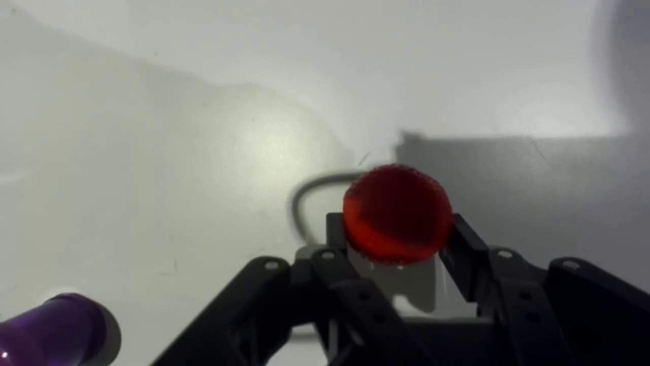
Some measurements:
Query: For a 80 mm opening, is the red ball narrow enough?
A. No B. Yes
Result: B. Yes
